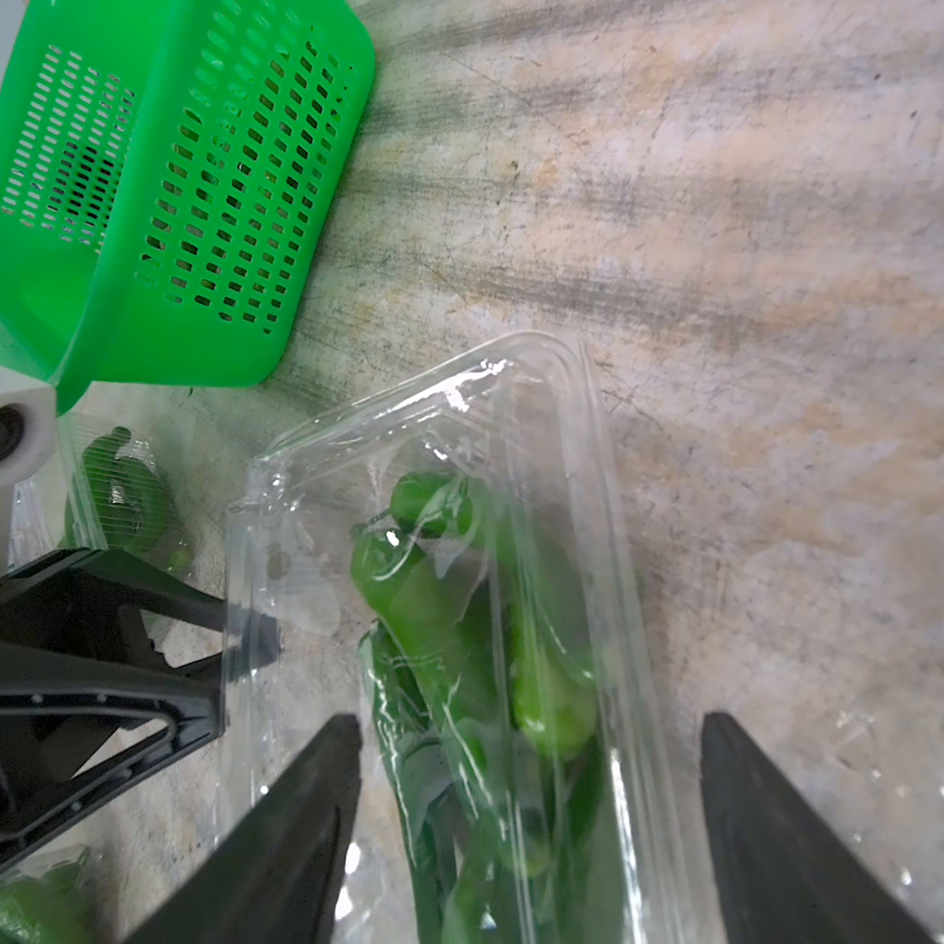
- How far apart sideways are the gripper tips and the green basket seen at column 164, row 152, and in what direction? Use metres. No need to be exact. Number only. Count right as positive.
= -0.14
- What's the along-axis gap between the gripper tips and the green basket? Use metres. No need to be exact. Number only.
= 0.17
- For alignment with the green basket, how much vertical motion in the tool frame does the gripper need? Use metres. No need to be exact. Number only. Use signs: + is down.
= -0.09
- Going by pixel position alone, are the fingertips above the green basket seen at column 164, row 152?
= no
